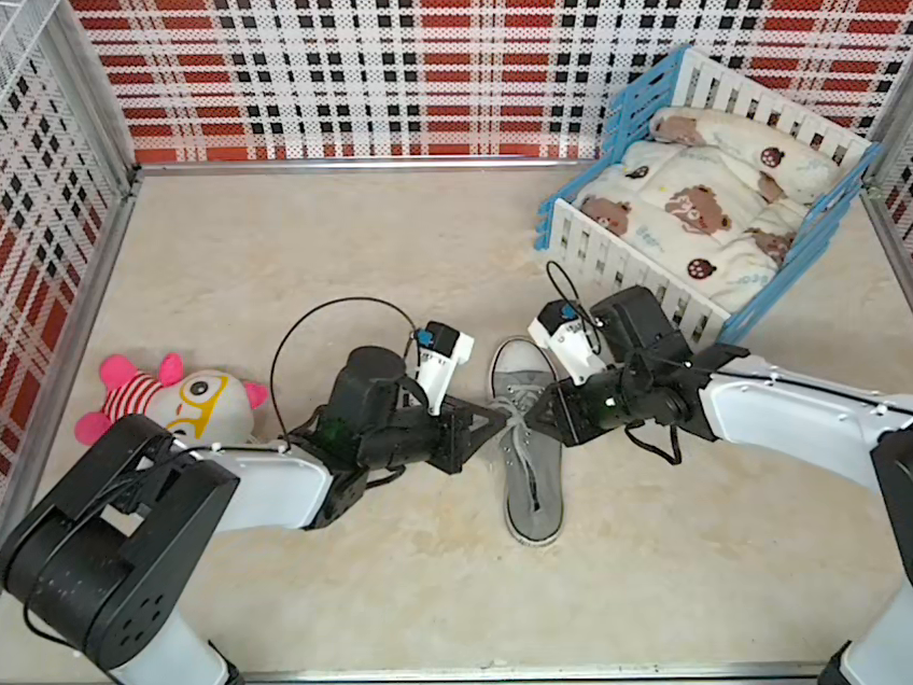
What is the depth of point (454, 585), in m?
0.84
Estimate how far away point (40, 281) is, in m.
1.05
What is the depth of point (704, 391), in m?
0.65
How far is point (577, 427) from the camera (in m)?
0.80
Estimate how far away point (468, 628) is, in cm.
81.6
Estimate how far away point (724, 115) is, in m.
1.09
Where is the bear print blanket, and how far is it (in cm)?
(727, 208), 103.7 cm
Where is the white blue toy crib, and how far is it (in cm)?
(704, 187), 105.1 cm
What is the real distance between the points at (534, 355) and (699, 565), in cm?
29.9
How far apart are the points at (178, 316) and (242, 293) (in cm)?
8.9
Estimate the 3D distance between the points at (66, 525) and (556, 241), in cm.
74.4
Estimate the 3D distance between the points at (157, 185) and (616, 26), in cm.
74.0
